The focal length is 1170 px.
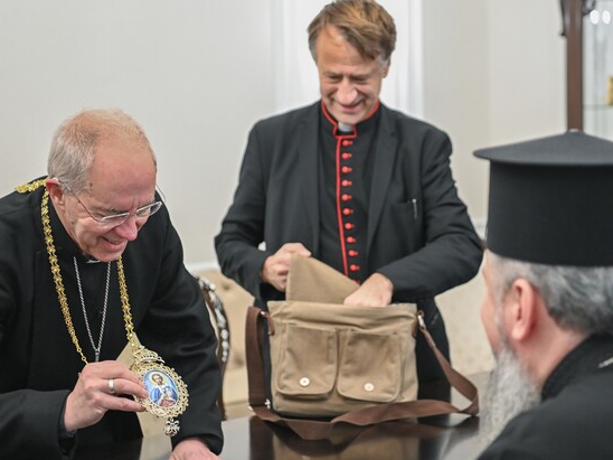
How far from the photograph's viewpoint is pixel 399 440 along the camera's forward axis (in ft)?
9.11

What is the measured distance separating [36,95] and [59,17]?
0.35 meters

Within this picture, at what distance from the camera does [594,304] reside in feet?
5.84

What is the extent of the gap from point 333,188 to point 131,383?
1.32m

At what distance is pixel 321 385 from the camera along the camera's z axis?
296cm

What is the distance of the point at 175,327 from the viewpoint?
2841 mm

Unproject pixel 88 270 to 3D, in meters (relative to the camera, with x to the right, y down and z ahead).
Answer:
(-0.50, 0.09, 2.69)

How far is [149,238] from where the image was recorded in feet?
9.14

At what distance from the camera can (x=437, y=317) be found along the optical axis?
11.3 feet

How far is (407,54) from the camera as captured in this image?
648cm

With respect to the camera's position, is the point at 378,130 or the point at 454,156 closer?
the point at 378,130

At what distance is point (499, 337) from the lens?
1932 millimetres

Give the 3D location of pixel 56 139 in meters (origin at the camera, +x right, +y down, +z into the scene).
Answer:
(-0.52, -0.19, 2.43)

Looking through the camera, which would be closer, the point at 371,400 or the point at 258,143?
the point at 371,400

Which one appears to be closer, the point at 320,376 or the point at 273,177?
the point at 320,376

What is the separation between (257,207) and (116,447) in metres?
1.05

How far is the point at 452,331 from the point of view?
6.27 meters

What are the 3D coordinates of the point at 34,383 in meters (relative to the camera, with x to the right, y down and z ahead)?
(-0.61, 0.35, 2.64)

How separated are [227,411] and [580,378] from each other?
3264mm

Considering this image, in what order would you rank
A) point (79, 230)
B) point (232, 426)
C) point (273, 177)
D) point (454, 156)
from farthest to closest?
point (454, 156) → point (273, 177) → point (232, 426) → point (79, 230)

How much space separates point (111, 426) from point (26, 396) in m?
0.37

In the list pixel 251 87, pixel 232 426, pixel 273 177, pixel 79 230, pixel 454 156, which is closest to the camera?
pixel 79 230

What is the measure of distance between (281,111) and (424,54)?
3.96 feet
